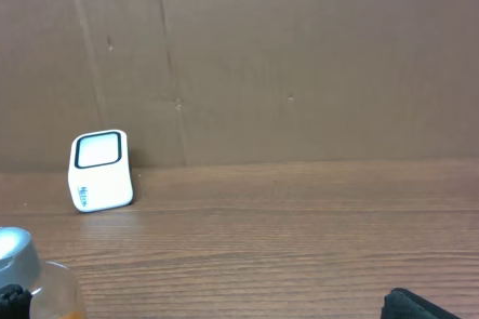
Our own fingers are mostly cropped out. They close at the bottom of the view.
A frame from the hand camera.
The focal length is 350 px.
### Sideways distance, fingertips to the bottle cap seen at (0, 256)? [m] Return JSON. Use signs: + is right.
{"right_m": -0.112}

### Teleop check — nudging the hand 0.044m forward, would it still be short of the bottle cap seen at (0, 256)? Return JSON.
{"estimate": true}

